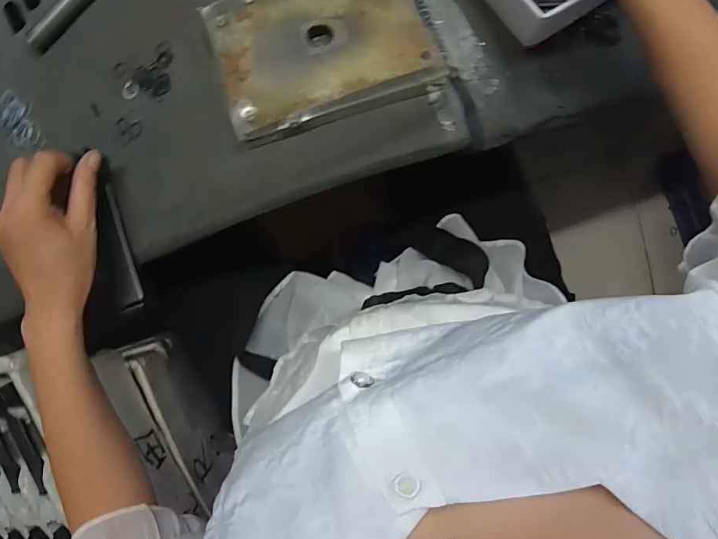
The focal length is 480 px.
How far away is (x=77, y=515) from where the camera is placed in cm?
27.8

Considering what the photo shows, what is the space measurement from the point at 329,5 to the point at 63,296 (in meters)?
0.277

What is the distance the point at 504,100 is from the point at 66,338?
34.3 cm

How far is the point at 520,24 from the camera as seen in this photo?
1.056 ft

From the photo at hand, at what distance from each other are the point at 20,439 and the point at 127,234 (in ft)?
0.966

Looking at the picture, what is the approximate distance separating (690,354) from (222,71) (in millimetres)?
339

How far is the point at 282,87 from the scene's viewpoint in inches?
12.57

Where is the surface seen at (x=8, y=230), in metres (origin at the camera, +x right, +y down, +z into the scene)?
(-0.227, -0.021, 0.251)

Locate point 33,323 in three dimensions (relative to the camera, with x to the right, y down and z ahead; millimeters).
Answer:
(-216, 40, 266)

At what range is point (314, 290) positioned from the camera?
0.466 meters

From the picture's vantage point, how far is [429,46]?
0.316 metres

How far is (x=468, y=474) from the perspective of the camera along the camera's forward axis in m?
0.204

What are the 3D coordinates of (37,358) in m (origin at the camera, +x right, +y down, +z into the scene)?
(-0.217, 0.064, 0.270)

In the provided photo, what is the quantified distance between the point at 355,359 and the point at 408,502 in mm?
91

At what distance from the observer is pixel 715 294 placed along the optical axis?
0.176 m

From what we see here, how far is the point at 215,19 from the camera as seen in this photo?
316 millimetres

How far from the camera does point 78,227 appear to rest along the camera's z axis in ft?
0.915
